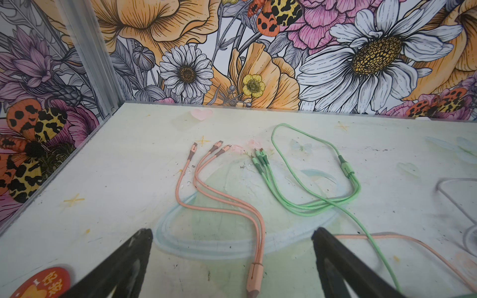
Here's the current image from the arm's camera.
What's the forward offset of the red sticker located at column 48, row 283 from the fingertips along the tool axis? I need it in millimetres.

24

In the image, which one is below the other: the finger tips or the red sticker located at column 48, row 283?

the red sticker located at column 48, row 283

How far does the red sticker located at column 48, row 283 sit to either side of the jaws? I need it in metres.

0.167 to the left

